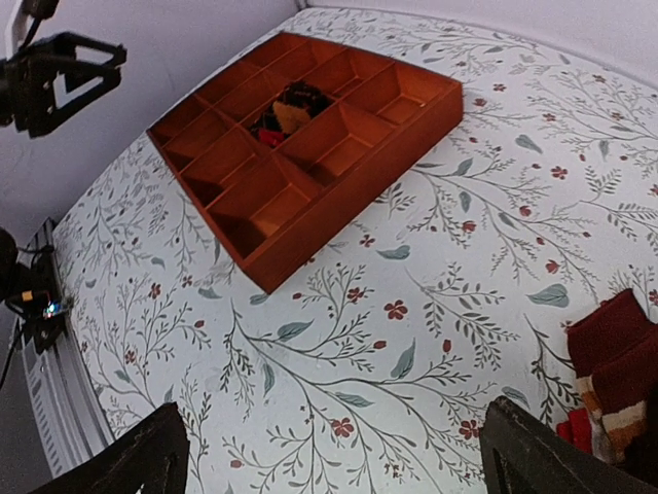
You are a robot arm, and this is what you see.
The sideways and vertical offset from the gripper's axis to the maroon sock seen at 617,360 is 7.2 inches right and 2.0 inches down.
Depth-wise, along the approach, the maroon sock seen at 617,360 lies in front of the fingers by 2.1 inches.
